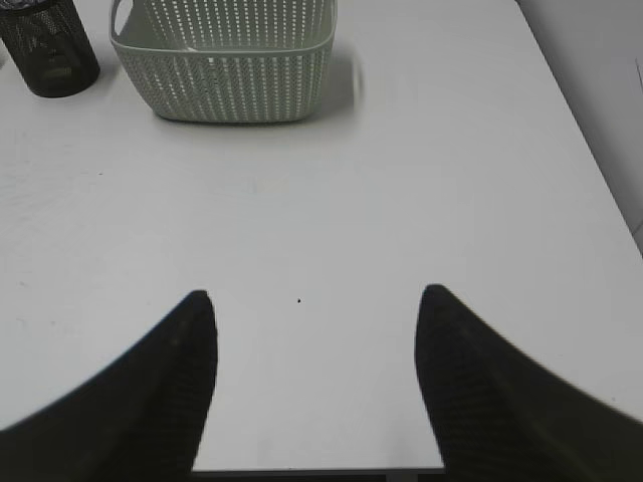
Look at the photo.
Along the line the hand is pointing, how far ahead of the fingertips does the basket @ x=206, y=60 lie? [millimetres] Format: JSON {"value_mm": 349}
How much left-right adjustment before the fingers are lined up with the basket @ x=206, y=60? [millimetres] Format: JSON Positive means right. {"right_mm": -90}
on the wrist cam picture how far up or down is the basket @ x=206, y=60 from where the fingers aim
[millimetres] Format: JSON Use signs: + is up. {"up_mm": 23}
